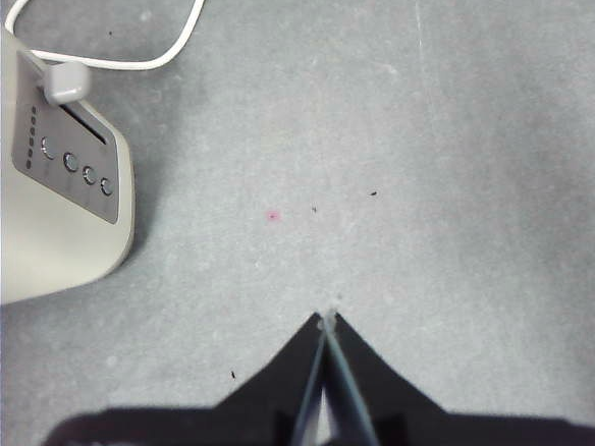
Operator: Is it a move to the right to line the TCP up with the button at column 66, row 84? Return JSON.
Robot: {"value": false}
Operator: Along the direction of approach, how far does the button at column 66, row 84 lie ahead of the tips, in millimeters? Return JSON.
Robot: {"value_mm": 184}
